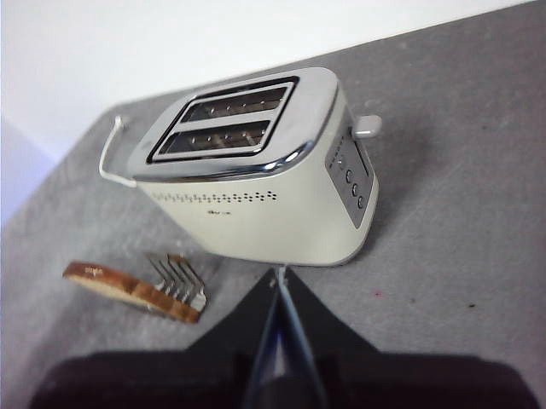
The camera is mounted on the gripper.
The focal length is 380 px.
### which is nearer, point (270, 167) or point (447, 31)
point (270, 167)

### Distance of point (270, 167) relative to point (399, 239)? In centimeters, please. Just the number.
19.6

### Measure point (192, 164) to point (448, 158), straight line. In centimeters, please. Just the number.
31.7

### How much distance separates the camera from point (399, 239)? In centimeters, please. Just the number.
44.3

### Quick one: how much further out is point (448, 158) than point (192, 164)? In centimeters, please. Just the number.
10.2

